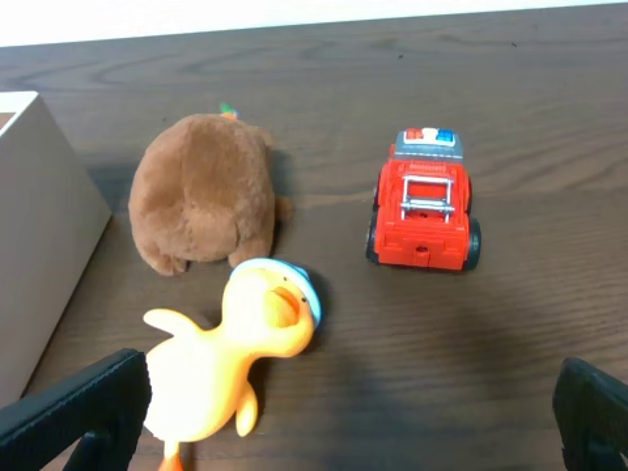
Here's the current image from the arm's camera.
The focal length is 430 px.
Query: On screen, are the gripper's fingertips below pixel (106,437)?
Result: No.
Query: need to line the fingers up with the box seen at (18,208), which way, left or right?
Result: Left, I think.
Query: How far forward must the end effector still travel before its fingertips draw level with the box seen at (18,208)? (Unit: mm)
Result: 141mm along the approach axis.
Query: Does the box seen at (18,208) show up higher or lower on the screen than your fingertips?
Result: In the shot, the box seen at (18,208) appears higher than the fingertips.
